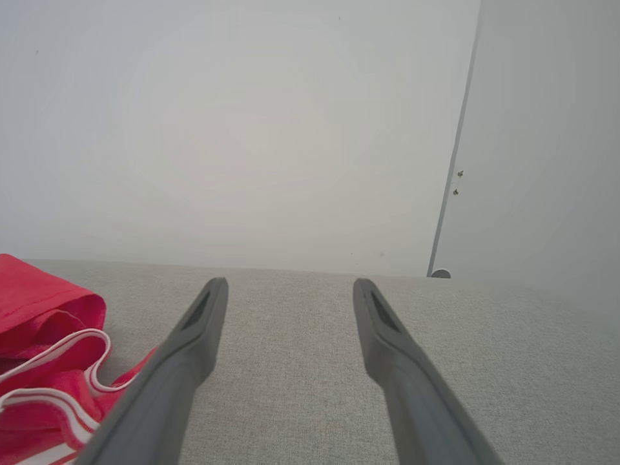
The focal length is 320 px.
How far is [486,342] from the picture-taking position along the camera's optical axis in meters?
0.35

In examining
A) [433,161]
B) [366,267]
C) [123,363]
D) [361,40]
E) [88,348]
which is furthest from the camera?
[366,267]

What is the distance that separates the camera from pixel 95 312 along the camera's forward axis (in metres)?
0.26

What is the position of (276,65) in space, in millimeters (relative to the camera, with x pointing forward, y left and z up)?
(541, 58, 285)

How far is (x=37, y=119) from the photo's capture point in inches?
22.49

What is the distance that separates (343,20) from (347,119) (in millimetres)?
154

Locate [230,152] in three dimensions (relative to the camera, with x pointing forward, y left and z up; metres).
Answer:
(0.597, 0.150, 0.152)

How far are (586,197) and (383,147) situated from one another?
434 millimetres

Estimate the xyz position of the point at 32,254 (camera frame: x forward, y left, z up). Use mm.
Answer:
(681, 638, -50)

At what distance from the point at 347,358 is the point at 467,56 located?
1.702ft

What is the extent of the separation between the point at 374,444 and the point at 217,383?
0.13 metres

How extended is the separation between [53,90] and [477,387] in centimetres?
78.6

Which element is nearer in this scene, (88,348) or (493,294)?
(88,348)

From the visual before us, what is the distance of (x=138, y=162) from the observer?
60.4 centimetres

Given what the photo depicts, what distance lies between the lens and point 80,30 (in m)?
0.51

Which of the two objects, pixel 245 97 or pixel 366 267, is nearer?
pixel 245 97

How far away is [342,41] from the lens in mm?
527

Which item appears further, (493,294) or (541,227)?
(541,227)

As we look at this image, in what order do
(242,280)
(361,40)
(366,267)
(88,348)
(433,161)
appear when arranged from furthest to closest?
(366,267)
(433,161)
(361,40)
(242,280)
(88,348)

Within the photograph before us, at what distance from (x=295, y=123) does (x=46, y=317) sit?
0.47 meters

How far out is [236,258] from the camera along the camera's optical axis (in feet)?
2.23

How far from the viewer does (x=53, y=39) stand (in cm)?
51.7

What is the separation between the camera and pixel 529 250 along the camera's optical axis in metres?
0.71
